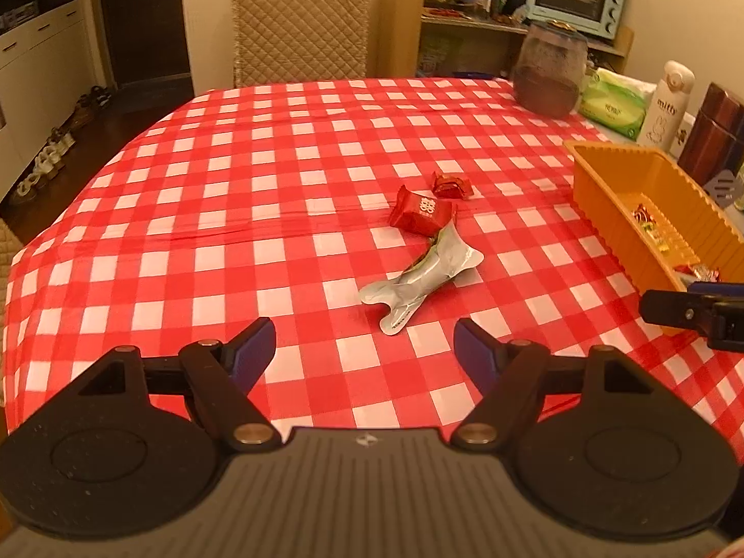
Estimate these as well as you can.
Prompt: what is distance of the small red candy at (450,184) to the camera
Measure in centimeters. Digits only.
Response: 40

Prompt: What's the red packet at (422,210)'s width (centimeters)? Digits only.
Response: 4

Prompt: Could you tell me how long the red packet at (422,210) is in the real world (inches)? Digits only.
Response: 2

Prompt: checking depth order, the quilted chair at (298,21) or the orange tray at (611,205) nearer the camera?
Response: orange tray

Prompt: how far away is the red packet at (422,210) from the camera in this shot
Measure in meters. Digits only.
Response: 0.35

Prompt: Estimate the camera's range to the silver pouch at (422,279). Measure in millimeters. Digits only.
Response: 293

